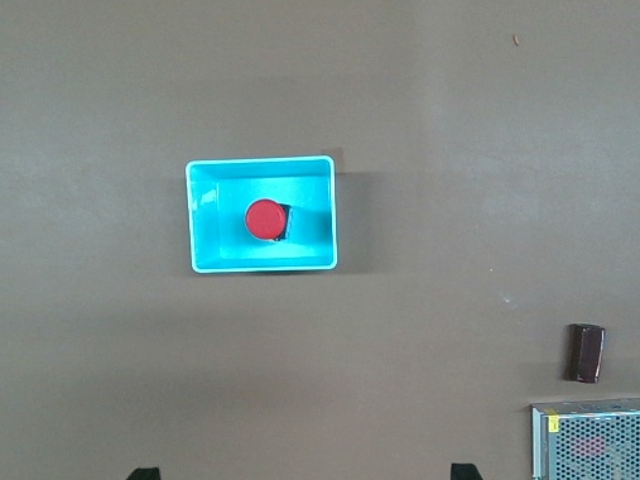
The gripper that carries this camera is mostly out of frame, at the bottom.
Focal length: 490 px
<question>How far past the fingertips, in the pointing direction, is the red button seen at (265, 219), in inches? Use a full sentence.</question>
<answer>Ignoring sideways offset, the red button seen at (265, 219) is ahead of the fingertips along the approach axis by 12.4 inches.</answer>
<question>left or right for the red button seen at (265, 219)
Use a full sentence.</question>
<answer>The red button seen at (265, 219) is positioned to the gripper's left.</answer>
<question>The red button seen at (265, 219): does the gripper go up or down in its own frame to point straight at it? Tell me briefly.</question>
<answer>It's up.</answer>
